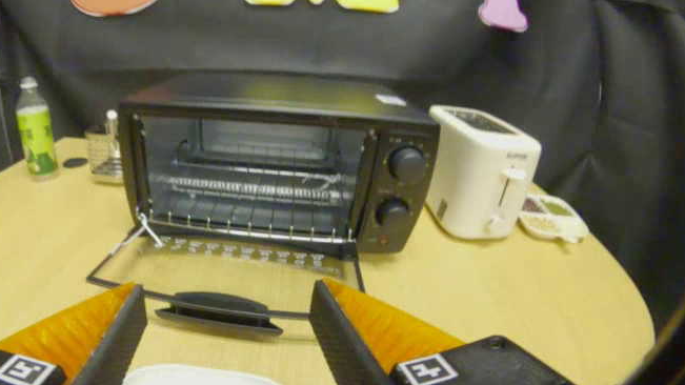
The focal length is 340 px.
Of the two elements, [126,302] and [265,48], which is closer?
[126,302]

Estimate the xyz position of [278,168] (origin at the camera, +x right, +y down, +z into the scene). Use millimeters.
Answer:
(-101, -43, 526)

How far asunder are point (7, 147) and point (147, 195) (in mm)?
699

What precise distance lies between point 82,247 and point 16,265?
9.5 cm

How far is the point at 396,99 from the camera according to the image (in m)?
0.414

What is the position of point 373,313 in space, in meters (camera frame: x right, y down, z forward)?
(0.015, 0.054, 0.126)

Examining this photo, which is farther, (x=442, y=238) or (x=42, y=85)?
(x=42, y=85)

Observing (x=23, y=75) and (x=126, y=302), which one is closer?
(x=126, y=302)

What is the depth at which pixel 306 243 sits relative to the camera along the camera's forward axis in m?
0.384

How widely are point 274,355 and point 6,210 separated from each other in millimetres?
457

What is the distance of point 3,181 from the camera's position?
1.240 ft

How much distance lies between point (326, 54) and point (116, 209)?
546mm

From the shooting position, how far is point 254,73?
65.8 centimetres

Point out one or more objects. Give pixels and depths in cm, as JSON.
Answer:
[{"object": "toaster oven", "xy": [284, 161], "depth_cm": 54.1}]

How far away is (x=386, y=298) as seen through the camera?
356 millimetres

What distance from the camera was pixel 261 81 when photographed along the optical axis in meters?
0.457

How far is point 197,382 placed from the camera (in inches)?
8.52

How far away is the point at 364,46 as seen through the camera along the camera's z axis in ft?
2.225
